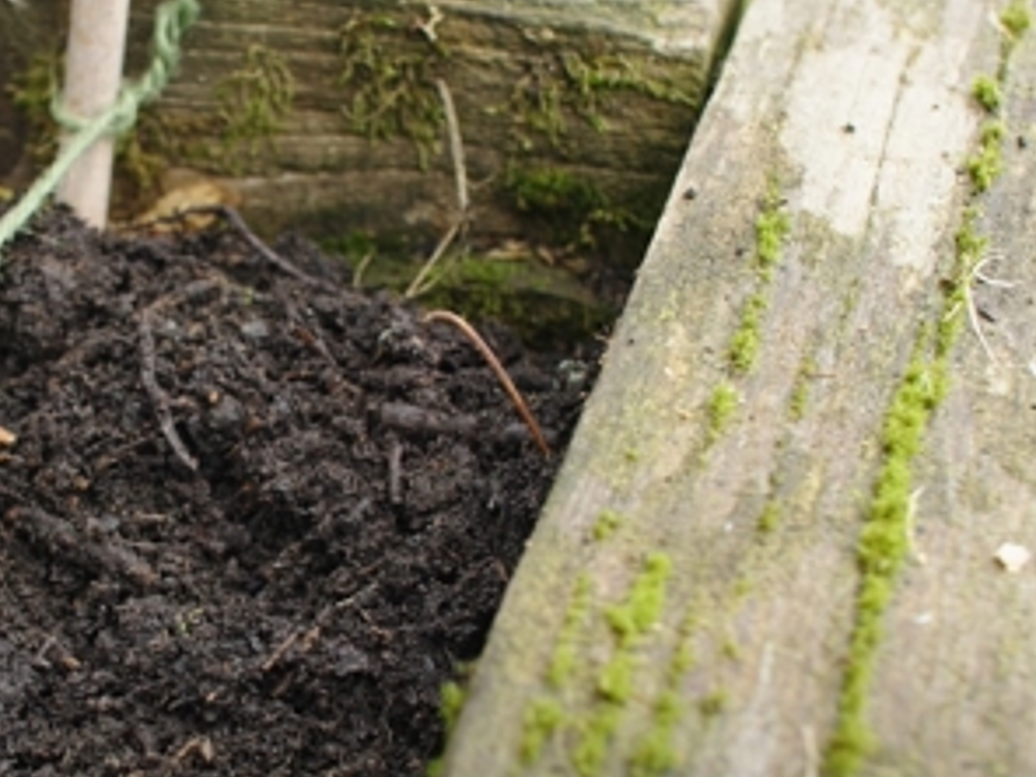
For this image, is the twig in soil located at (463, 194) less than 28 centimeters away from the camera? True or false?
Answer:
False.
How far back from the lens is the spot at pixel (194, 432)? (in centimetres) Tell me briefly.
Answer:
The camera is 52.8 centimeters from the spot at pixel (194, 432).
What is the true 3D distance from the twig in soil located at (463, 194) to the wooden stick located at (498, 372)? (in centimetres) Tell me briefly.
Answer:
Approximately 7.1 centimeters.
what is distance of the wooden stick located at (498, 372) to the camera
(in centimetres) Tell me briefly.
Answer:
53.5 centimeters.
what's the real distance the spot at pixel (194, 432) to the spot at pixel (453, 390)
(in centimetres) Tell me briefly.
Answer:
The distance is about 6.4 centimeters.
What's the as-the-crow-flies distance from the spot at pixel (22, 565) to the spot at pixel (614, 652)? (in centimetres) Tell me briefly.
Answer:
It's about 15.7 centimeters.
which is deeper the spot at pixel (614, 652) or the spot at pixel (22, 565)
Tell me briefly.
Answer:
Farther: the spot at pixel (22, 565)
